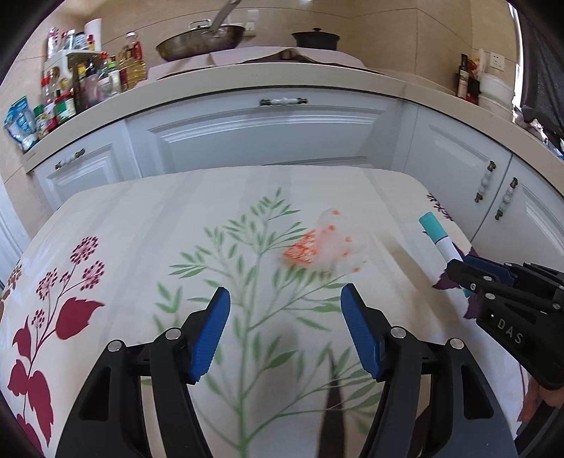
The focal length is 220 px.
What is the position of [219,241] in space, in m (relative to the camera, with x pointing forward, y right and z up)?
(0.207, -0.065, -0.005)

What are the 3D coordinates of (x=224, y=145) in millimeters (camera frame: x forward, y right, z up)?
(492, -151, 227)

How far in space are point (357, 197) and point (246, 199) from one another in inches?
5.57

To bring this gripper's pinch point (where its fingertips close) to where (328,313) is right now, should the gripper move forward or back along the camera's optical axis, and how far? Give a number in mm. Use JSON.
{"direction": "forward", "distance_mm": 21}

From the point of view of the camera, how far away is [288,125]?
50.5cm

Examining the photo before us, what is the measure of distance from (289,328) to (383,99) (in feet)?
2.194

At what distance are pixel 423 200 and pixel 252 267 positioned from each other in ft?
0.848

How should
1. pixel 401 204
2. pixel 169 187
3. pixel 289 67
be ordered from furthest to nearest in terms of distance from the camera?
1. pixel 289 67
2. pixel 169 187
3. pixel 401 204

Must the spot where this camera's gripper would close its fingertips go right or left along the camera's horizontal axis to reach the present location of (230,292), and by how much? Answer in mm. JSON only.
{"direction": "left", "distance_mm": 43}

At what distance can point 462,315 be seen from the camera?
0.135 meters

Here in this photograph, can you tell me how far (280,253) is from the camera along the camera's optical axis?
7.70 inches

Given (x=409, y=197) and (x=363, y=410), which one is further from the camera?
(x=409, y=197)

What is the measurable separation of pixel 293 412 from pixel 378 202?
24.8 centimetres

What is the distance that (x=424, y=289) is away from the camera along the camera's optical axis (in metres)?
0.160

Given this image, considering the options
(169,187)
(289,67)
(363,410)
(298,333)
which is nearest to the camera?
(363,410)

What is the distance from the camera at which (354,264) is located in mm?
185

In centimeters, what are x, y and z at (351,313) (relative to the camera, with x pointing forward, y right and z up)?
(10.2, 3.4, -3.9)

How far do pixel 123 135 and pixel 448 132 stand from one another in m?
0.841

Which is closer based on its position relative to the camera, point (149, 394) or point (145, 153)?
point (149, 394)

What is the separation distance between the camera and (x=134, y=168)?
1.433 feet

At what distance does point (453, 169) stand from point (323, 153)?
387 mm

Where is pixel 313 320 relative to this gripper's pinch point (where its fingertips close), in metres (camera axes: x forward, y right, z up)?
(0.017, 0.021, -0.026)

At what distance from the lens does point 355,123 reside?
548 mm

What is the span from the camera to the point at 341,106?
0.503m

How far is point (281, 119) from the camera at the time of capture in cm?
49.1

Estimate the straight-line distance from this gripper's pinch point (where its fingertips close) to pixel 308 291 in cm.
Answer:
4.1

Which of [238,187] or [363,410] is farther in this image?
[238,187]
